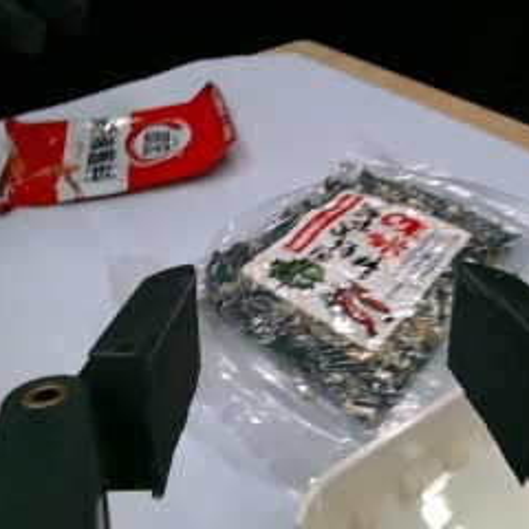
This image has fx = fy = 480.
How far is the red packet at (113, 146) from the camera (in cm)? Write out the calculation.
True span ~ 20.2 cm
Endpoints: (5, 165), (231, 127)
Span in pixels = sqrt((231 - 5)**2 + (165 - 127)**2) = 229 px
Distance = focal length * true span / span in pixels = 480 * 20.2 / 229 = 42.3 cm
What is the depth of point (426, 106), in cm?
49.7
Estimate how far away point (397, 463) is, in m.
0.19
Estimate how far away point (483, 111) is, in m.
0.51
